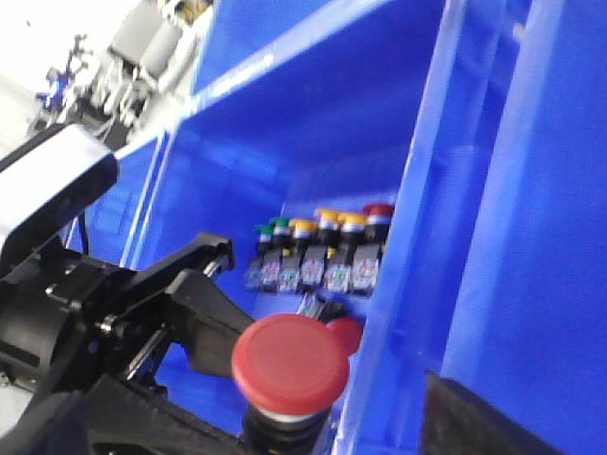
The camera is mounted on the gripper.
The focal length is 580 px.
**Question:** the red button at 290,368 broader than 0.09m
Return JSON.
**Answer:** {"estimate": false}

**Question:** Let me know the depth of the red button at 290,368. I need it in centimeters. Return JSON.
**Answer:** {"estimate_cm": 18.6}

